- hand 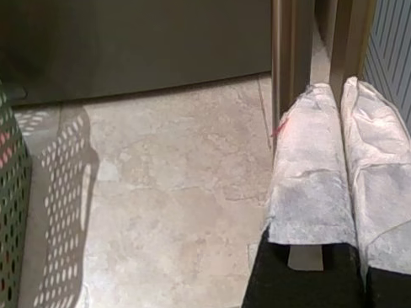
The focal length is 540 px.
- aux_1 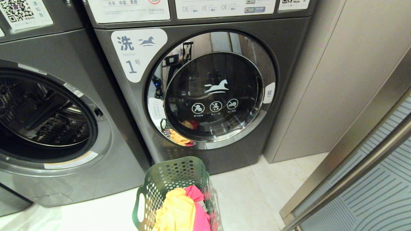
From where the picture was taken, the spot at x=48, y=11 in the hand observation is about 78.6 cm away.
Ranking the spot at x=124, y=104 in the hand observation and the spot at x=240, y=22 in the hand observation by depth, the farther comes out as the spot at x=124, y=104 in the hand observation.
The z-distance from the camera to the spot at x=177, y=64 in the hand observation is 88.9 cm.
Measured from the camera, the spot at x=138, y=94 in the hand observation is 96.2 cm away.
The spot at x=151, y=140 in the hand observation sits 90.7 cm from the camera.
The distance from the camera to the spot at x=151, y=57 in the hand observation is 87.0 cm.
